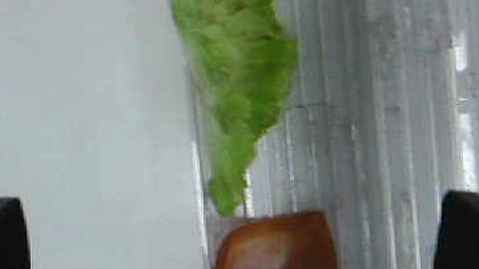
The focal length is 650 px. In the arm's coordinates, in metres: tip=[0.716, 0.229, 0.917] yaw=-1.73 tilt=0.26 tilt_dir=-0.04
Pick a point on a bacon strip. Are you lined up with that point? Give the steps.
Bacon strip: at (276, 264)
Spot straight below the gripper: (233, 131)
Gap right in the image ≈ 0.022 m
Gap up in the image ≈ -0.078 m
Image right, in the arm's axes = (cos(yaw), sin(yaw)) = (cos(-1.73), sin(-1.73)) = (-0.159, -0.987)
Image up, in the arm's axes = (-sin(yaw), cos(yaw)) = (0.987, -0.159)
Move = gap right * image right + gap up * image up = 0.022 * (-0.159, -0.987) + (-0.078) * (0.987, -0.159) = (-0.080, -0.009) m
New position = tip + move = (0.716, 0.229) + (-0.080, -0.009) = (0.636, 0.220) m
Length of the move = sqrt((-0.080)^2 + (-0.009)^2) = 0.081 m
Lined up (within 0.02 m)? 0.081 >= 0.02, so no
